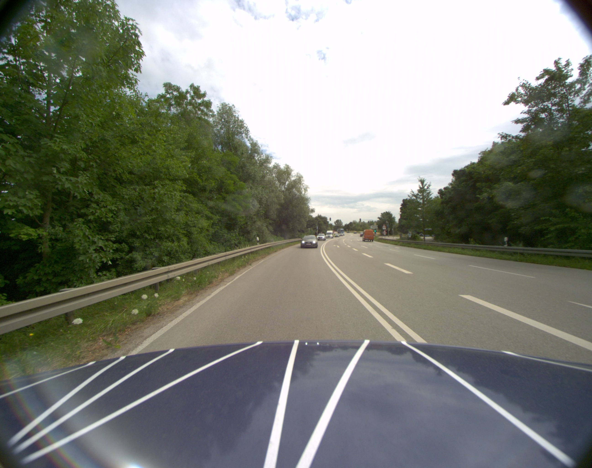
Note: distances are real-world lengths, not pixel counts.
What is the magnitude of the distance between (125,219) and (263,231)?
18.2 m

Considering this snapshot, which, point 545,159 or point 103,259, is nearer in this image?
point 103,259

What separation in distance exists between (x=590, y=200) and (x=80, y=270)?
18493 millimetres

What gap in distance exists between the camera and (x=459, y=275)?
844cm

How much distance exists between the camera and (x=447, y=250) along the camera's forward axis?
18.9 m

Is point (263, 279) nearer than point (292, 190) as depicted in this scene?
Yes

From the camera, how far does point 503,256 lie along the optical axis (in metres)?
13.2

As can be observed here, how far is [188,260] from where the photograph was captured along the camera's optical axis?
368 inches

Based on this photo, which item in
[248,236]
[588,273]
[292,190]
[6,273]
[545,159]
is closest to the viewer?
[6,273]

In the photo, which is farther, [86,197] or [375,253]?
[375,253]

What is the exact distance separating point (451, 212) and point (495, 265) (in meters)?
16.6

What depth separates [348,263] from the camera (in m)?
11.6

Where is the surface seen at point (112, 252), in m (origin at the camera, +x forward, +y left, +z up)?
(5.48, 4.86, -0.44)

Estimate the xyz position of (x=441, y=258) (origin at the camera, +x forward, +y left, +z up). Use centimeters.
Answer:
(1473, -1020, -154)

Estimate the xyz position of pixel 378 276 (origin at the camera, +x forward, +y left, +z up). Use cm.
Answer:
(795, -309, -154)

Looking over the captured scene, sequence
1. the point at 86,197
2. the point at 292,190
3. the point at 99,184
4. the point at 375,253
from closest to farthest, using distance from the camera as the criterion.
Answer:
the point at 86,197 < the point at 99,184 < the point at 375,253 < the point at 292,190

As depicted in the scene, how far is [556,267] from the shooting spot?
9.84 m

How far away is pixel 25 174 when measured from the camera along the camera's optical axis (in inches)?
149

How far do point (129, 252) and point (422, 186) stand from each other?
3319 centimetres

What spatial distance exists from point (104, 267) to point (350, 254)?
48.3 ft

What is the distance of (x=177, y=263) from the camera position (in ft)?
28.7

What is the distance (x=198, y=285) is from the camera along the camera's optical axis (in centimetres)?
608

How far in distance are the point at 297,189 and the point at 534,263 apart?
26930mm
